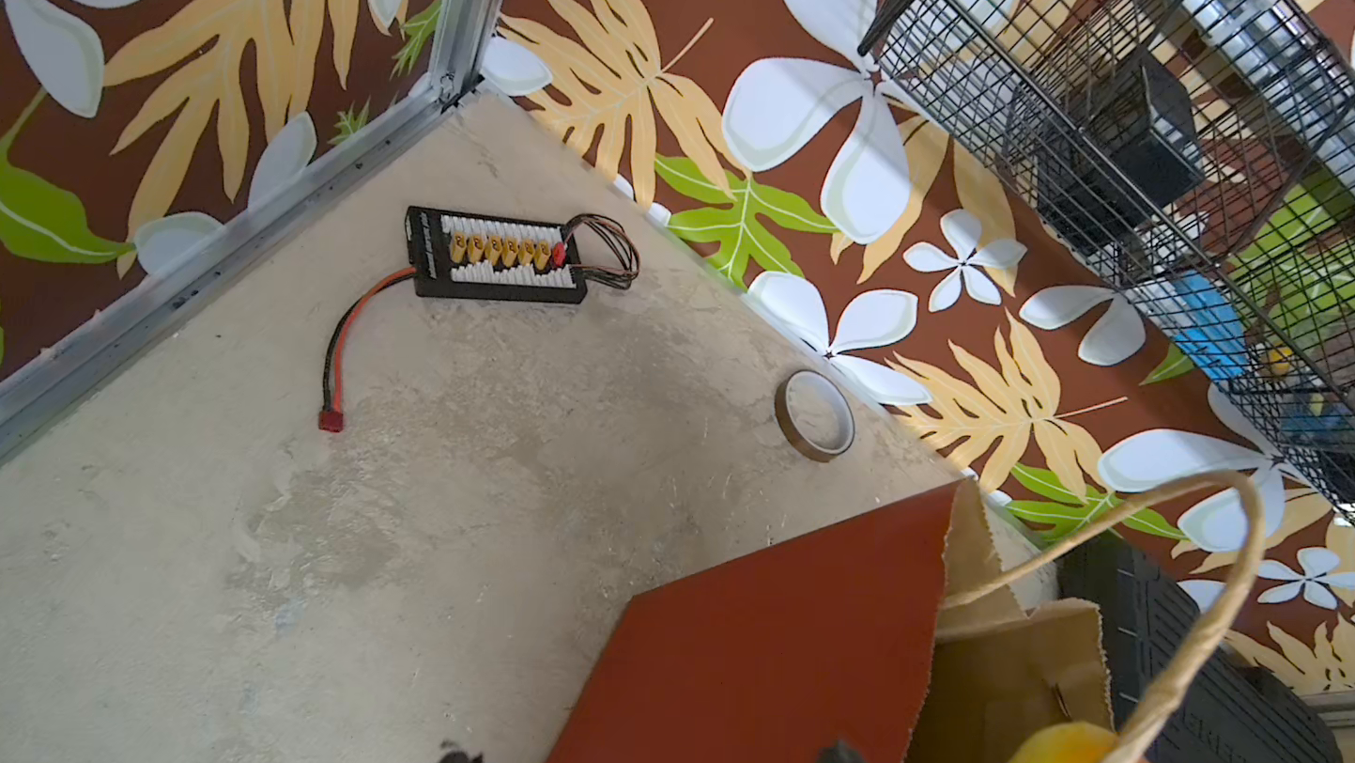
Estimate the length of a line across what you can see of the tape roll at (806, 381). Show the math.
Real size ≈ 8.8 cm
Opposite edges: (790, 375), (838, 455)
Apparent size = √((838 − 790)² + (455 − 375)²) = 93 px
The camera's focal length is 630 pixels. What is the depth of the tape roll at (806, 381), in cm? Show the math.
Distance from the camera = focal length × real size / apparent size = 630 × 8.8 / 93 = 59.6 cm
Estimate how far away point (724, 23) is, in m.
0.522
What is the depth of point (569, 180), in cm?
60.9
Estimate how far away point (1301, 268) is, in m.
0.467
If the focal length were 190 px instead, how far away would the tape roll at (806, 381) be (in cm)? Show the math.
Distance from the camera = focal length × real size / apparent size = 190 × 8.8 / 93 = 18.0 cm
